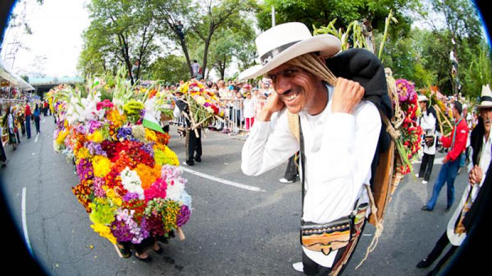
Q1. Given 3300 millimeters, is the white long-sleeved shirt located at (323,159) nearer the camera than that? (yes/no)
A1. yes

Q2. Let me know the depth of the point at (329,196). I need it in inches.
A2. 59.0 inches

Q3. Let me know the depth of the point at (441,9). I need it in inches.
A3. 53.0 inches

